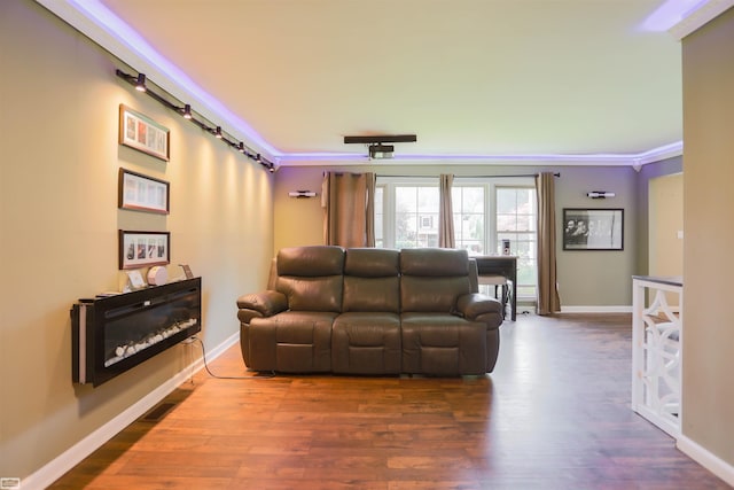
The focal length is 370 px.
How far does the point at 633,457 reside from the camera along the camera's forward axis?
200cm

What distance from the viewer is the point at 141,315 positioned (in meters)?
2.40

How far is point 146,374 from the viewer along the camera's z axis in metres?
2.56

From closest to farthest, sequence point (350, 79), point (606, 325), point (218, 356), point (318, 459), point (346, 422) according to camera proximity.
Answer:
point (318, 459), point (346, 422), point (350, 79), point (218, 356), point (606, 325)

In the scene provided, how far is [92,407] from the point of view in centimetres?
205

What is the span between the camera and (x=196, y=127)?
10.8 ft

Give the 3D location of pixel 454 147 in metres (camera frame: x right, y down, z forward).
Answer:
(1.26, -1.40, 5.25)

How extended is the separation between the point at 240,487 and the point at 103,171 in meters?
1.89

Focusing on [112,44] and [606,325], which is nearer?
[112,44]

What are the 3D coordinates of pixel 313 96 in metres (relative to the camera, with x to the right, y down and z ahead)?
(-0.49, -1.35, 3.35)

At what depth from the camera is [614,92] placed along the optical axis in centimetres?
321

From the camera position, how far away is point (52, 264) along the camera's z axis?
5.91 ft

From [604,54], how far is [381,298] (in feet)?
8.74

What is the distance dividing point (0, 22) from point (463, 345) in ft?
10.9

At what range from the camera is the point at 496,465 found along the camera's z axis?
1.92 m

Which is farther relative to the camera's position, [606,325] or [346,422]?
[606,325]

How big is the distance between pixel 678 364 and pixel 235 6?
3.39 metres

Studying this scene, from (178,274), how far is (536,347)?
12.0 feet

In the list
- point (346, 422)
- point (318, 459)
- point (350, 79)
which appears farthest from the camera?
point (350, 79)

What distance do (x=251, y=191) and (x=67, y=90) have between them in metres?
2.87

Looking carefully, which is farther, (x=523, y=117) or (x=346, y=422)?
(x=523, y=117)

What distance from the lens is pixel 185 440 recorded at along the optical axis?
2.15m

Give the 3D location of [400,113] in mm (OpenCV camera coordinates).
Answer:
(348, -1358, 3770)
